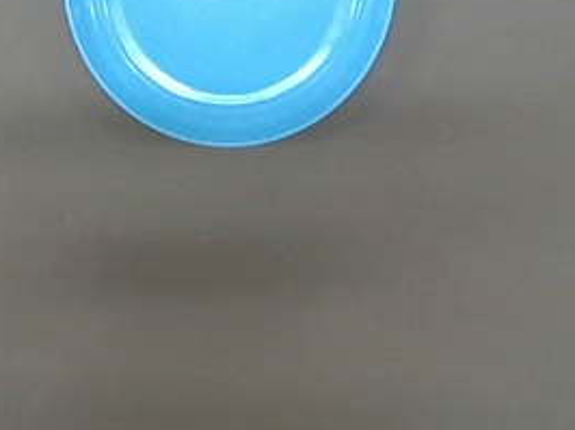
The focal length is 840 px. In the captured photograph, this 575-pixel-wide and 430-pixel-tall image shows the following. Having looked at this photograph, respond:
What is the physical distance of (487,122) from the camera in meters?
0.546

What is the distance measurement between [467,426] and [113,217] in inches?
11.23

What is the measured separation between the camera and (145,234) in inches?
21.72

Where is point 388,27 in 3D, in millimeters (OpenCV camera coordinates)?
(62, -118, 525)

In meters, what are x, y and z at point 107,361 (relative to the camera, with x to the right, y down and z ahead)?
(-0.125, 0.101, 0.576)

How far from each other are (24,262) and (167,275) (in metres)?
0.096

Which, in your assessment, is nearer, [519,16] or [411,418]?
[519,16]

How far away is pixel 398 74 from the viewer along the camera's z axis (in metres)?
0.534

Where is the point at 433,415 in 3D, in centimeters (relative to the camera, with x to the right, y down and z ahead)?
(9.9, 13.8, 60.4)

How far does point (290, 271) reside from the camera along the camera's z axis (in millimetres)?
566

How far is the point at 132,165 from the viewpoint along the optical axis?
53.8 centimetres

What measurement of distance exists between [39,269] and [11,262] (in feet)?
0.064

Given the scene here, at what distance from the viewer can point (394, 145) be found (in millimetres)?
547

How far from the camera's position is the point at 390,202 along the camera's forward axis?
0.557 meters

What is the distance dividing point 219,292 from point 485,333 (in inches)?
7.15

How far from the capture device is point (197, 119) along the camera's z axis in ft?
1.696

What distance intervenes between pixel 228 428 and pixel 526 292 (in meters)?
0.223

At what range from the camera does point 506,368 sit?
23.51 inches

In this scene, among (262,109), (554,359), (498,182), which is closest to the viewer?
(262,109)

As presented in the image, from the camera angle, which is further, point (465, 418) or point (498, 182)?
point (465, 418)

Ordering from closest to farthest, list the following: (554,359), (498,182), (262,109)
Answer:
1. (262,109)
2. (498,182)
3. (554,359)

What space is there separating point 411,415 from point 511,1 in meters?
0.287

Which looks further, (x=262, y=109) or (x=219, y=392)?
(x=219, y=392)
